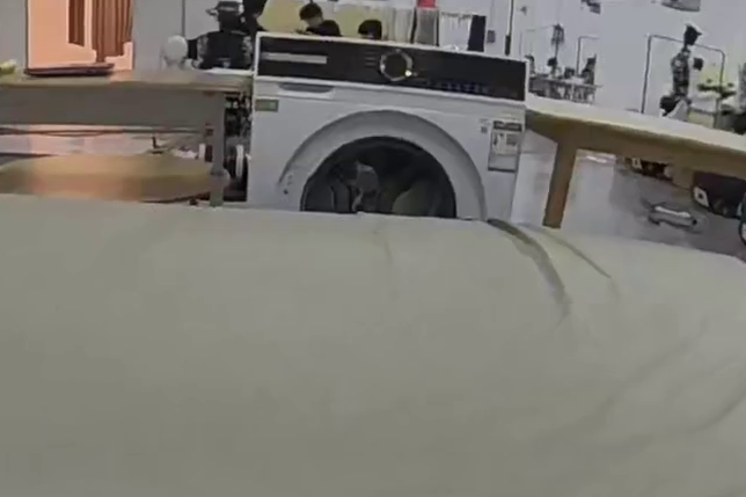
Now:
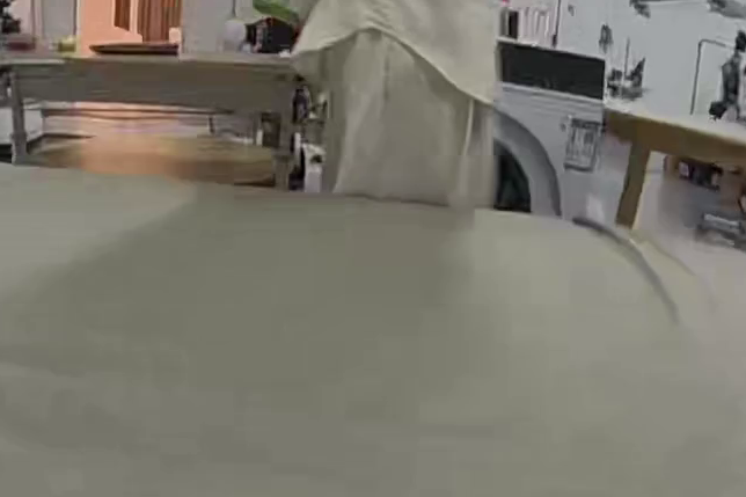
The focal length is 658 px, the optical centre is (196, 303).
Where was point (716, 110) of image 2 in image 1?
[666, 104]
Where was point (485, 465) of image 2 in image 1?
[328, 464]
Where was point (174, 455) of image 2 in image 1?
[33, 460]
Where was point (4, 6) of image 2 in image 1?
out of view
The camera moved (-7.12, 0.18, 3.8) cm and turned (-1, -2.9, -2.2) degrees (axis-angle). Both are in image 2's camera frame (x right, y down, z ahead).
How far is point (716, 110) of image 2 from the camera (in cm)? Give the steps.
Match in image 1: (666, 104)
Lens distortion: too large to triangulate
Estimated depth ~ 480.7 cm
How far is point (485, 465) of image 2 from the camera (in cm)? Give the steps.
Match in image 1: (328, 464)
Lens distortion: too large to triangulate
Estimated depth ~ 35.5 cm
